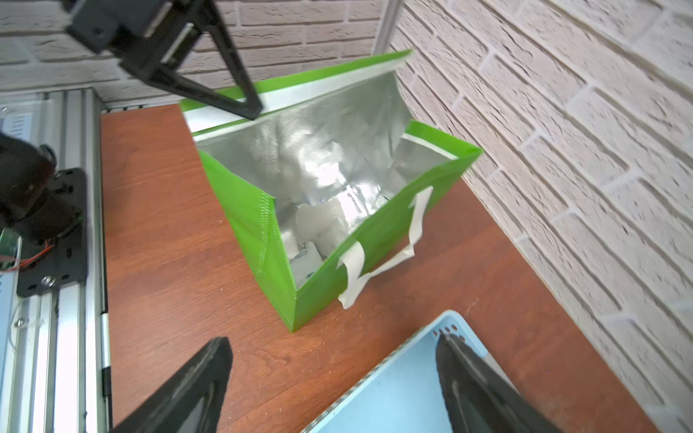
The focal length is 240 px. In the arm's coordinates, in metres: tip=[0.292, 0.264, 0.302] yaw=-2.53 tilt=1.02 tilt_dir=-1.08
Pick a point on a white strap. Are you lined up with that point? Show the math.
White strap: pixel (352, 259)
Going straight down, the gripper lands at: (295, 366)
Error right in the picture ≈ 0.034 m
Error up in the picture ≈ 0.076 m
Picture right, in the arm's axes = (cos(yaw), sin(yaw)) = (cos(-2.53), sin(-2.53)) = (-0.819, -0.574)
Picture up, in the arm's axes = (-sin(yaw), cos(yaw)) = (0.574, -0.819)
Move = error right * picture right + error up * picture up = 0.034 * (-0.819, -0.574) + 0.076 * (0.574, -0.819) = (0.016, -0.082) m
New position = tip + move = (0.292, 0.264) + (0.016, -0.082) = (0.308, 0.182) m
Length of the move = sqrt(0.016^2 + (-0.082)^2) = 0.084 m
Lined up (within 0.02 m)? 0.084 >= 0.02, so no
